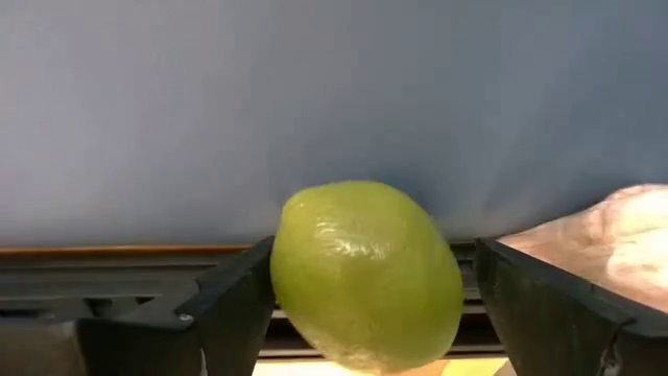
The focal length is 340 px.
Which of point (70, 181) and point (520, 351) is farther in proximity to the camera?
point (70, 181)

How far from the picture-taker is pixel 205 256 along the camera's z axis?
13.3 centimetres

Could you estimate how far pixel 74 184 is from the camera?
11.2 cm

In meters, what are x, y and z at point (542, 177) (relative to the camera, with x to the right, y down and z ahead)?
(0.070, -0.005, 0.115)

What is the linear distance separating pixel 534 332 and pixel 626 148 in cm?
7.3

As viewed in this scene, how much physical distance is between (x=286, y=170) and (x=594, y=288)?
8.5 cm

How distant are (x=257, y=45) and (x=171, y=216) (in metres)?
0.075

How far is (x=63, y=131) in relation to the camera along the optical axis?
96mm

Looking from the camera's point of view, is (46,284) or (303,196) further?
(46,284)

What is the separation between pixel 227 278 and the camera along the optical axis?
0.249 ft

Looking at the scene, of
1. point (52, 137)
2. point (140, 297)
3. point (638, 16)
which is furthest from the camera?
point (140, 297)

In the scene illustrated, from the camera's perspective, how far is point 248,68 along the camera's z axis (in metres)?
0.084

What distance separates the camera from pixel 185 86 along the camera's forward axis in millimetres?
87

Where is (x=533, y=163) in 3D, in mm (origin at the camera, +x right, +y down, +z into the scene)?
(64, -10, 110)

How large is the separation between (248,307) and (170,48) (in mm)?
66

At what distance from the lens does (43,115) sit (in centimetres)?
9.2

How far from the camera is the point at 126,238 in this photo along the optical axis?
0.134m
